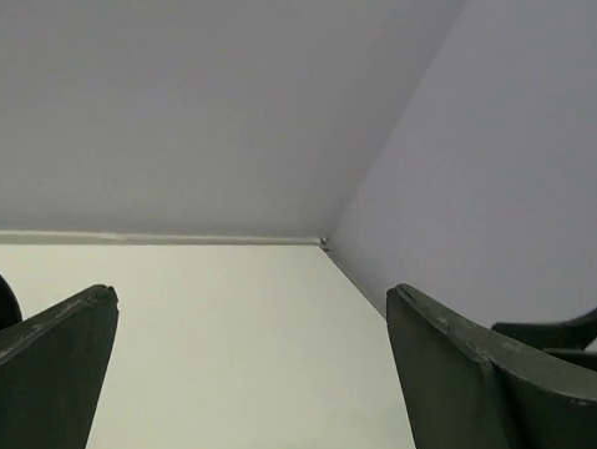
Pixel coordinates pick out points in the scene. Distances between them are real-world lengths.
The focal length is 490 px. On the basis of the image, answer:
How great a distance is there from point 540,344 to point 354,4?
25.28 inches

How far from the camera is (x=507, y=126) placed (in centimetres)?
91.9

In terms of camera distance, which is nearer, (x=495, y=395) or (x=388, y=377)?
(x=495, y=395)

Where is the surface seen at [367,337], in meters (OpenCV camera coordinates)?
(0.128, 0.213, 0.923)

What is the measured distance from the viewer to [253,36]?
782 millimetres

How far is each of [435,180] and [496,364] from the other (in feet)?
3.221

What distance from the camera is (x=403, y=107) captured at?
1.091 metres

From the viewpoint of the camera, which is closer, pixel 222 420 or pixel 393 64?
pixel 222 420

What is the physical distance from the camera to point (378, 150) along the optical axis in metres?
1.135

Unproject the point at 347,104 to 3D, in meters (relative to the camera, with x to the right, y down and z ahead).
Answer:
(0.096, -0.241, 0.990)

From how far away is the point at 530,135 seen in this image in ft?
2.911

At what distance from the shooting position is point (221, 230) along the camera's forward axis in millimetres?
1020

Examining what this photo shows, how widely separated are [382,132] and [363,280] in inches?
13.37

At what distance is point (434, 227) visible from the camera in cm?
102.3

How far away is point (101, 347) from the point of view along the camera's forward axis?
0.439 ft

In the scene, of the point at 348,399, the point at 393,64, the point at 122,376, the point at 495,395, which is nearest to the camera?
the point at 495,395

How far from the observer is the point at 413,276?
1.054 metres

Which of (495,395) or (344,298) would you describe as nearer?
(495,395)

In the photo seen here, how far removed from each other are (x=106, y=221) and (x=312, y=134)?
432mm

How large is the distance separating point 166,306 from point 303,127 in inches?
17.38

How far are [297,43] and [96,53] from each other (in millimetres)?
335

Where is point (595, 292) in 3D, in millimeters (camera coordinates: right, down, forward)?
(475, 109, 801)

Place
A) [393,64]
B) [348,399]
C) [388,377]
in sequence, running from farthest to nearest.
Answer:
[393,64] → [388,377] → [348,399]
